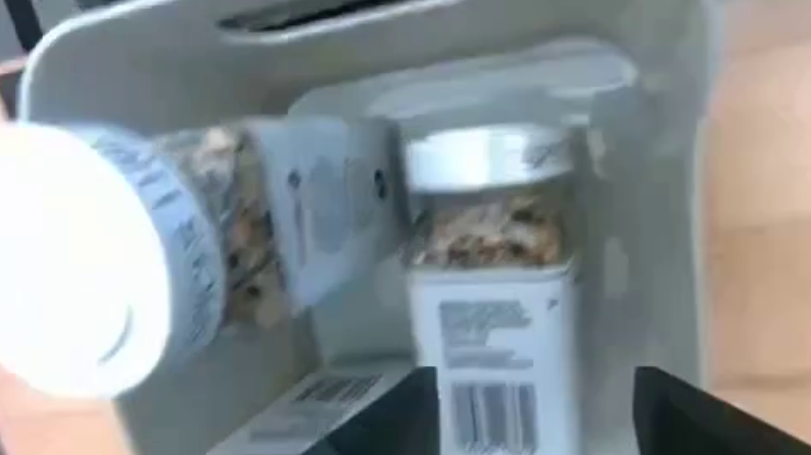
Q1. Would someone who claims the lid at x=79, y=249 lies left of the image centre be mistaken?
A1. no

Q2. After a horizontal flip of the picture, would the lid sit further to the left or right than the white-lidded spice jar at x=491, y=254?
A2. right

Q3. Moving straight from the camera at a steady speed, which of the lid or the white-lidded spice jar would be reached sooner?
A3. the lid

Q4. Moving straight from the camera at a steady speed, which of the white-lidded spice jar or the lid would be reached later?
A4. the white-lidded spice jar

